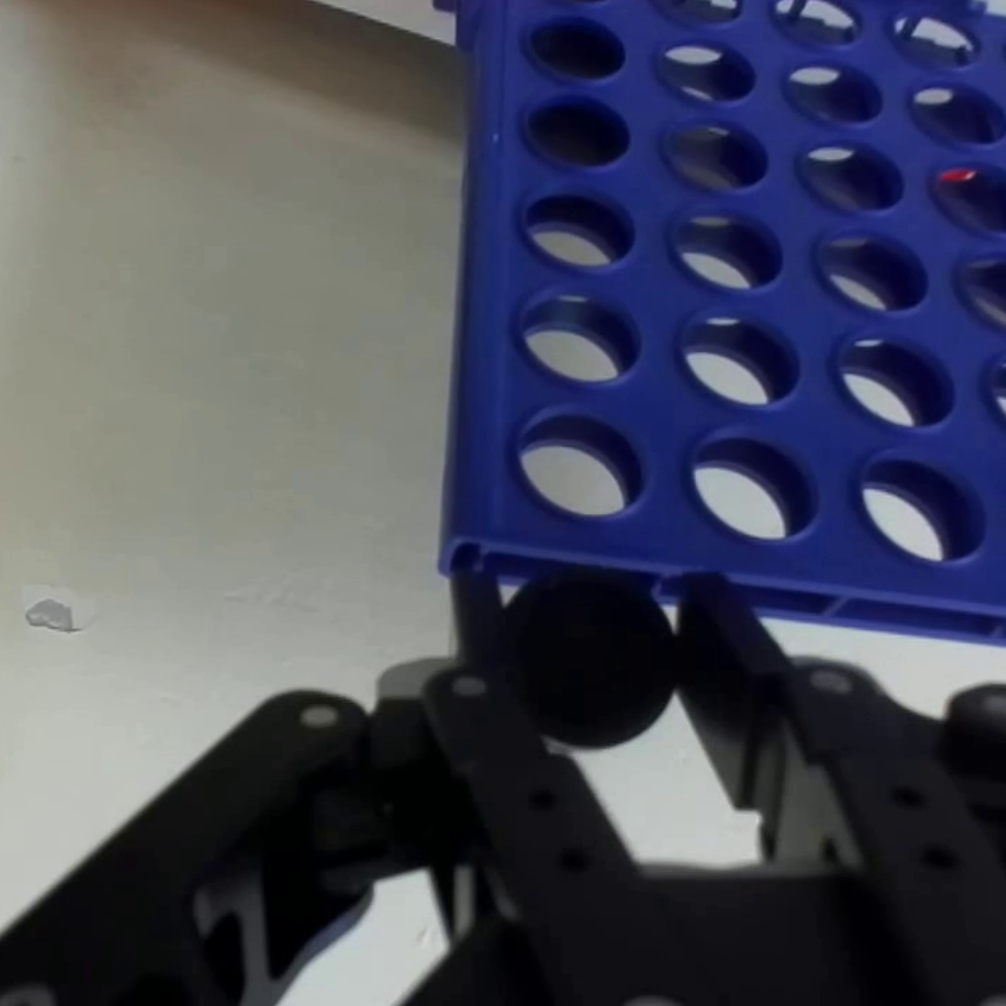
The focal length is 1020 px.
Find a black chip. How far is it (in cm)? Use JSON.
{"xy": [588, 674], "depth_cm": 16.9}
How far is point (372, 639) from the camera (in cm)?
30.8
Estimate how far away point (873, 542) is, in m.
0.194
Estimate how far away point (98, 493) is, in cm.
30.1
